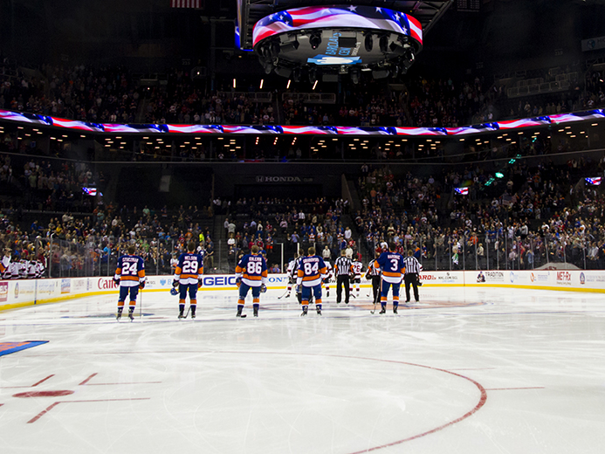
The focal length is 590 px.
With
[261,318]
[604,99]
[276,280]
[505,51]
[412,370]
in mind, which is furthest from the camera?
[505,51]

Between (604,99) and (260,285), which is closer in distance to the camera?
(260,285)

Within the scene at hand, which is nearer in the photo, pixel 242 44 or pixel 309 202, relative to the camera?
pixel 242 44

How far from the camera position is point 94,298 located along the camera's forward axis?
23725 mm

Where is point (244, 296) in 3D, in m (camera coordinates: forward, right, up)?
(12.97, -1.23, -1.50)

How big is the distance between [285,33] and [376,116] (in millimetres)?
23438

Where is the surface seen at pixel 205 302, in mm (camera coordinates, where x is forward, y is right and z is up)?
(19484, -3071, -2431)

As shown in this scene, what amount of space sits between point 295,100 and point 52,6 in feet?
51.9

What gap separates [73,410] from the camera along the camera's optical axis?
446cm

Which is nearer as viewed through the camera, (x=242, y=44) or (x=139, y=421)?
(x=139, y=421)

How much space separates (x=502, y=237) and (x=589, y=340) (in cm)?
1777

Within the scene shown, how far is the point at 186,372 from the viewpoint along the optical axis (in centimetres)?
605

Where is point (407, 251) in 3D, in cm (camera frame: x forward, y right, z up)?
(2647, 476, -113)

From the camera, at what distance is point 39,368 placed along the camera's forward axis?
21.5 feet

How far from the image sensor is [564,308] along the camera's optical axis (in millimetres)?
13576

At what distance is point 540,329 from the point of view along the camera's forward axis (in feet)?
30.1

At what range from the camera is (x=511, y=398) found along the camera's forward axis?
170 inches

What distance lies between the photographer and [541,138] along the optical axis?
37.0m

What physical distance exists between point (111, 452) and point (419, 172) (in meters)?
37.7

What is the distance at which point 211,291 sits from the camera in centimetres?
2807

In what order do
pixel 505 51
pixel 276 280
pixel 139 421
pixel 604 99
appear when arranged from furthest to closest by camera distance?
1. pixel 505 51
2. pixel 604 99
3. pixel 276 280
4. pixel 139 421

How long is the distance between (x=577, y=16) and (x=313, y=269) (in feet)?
110

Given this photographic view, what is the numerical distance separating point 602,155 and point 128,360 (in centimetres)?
3493
